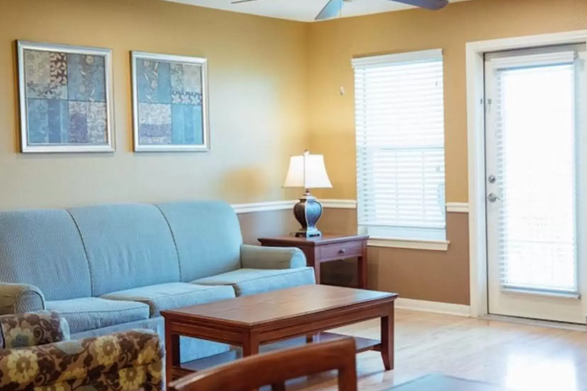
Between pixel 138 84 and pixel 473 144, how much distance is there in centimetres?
245

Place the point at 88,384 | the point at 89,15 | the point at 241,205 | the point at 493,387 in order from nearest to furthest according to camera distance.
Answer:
the point at 493,387, the point at 88,384, the point at 89,15, the point at 241,205

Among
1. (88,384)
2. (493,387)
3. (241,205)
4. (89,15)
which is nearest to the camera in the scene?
(493,387)

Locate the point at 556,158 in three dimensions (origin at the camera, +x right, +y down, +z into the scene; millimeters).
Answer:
(1853, -263, 5856)

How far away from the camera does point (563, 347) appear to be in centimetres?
525

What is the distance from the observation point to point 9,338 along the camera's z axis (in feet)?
10.1

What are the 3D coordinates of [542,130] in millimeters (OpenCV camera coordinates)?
(1772, -463, 5909)

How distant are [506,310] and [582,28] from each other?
6.91 feet

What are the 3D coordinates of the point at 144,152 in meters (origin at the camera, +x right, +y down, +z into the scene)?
(-1.04, -0.30, 5.93)

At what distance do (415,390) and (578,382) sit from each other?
3.07m

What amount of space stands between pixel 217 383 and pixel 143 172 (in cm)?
457

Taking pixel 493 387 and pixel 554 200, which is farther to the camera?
pixel 554 200

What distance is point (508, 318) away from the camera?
617 cm

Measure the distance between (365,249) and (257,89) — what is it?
1541 mm

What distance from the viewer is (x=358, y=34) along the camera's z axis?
681cm

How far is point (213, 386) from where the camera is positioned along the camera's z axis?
58.0 inches

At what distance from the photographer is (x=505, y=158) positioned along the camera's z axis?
20.2 ft

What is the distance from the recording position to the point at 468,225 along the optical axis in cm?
623

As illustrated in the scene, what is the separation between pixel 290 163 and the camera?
6720 mm

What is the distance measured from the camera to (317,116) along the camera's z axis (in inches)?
282

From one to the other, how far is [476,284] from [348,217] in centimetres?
128

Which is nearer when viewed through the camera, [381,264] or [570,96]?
[570,96]
